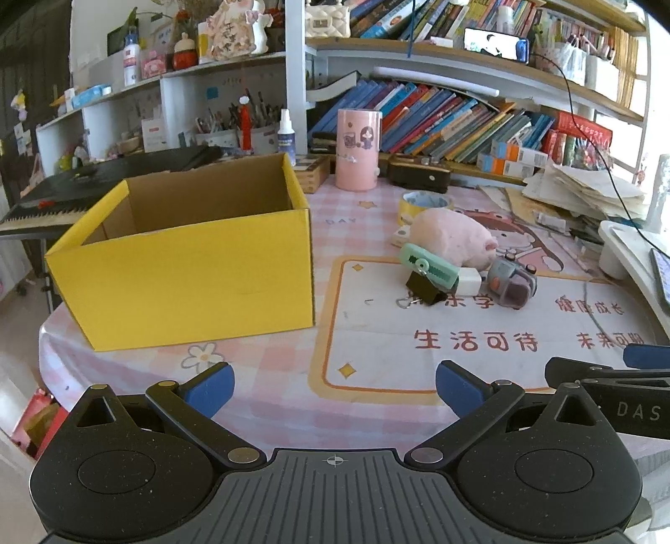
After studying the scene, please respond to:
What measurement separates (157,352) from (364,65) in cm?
86.6

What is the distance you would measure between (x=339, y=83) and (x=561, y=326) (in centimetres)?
65.4

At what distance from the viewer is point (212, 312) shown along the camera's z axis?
0.254 m

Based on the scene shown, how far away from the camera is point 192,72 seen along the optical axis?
2.220 feet

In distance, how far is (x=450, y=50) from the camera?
49.8 cm

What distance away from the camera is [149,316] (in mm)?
238

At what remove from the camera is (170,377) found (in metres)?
0.237

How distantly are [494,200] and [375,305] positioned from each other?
1.477 ft

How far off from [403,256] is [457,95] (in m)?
0.561

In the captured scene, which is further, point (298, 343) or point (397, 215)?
point (397, 215)

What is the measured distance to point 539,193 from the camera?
587 mm

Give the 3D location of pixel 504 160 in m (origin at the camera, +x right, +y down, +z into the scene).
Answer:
(0.406, -0.311, 0.634)

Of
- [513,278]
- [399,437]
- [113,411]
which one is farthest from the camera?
[513,278]

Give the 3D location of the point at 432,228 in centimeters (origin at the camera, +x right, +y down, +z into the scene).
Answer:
(10.4, -6.5, 32.6)

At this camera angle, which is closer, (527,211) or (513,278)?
(513,278)

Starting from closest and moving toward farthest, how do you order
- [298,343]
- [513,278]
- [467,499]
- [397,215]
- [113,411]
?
1. [467,499]
2. [113,411]
3. [298,343]
4. [513,278]
5. [397,215]

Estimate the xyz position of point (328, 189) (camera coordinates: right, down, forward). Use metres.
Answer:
(-0.017, -0.198, 0.604)

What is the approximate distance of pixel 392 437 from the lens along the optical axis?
0.204m

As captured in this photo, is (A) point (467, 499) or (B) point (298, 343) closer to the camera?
(A) point (467, 499)

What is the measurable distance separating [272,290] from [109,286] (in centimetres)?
14.3

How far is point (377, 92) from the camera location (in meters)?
0.646

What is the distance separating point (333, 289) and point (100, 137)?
1.123 metres

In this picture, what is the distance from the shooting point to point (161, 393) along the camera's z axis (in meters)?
0.084
